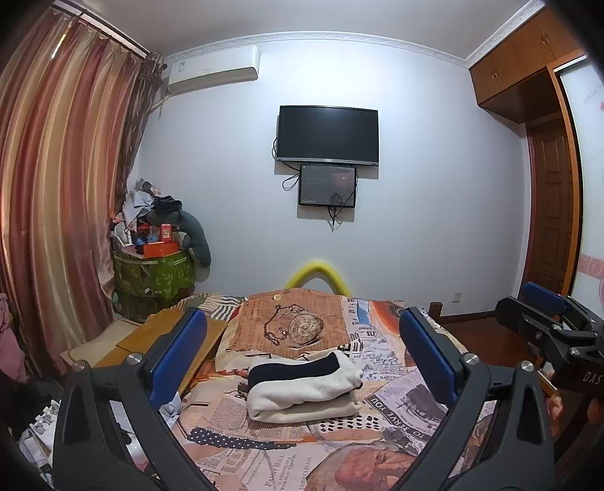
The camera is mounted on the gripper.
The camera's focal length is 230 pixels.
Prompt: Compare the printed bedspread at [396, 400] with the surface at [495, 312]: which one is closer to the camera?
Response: It's the printed bedspread at [396, 400].

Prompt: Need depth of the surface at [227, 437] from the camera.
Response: The surface at [227, 437] sits about 30.2 cm away.

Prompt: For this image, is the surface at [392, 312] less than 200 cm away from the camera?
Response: Yes

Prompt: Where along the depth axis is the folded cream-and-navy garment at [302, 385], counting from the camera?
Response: 37.5 cm, roughly.

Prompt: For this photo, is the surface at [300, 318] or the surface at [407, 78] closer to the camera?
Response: Going with the surface at [300, 318].

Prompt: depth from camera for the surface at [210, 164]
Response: Depth: 165.6 cm.

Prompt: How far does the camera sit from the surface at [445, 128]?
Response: I'd estimate 149.0 cm.

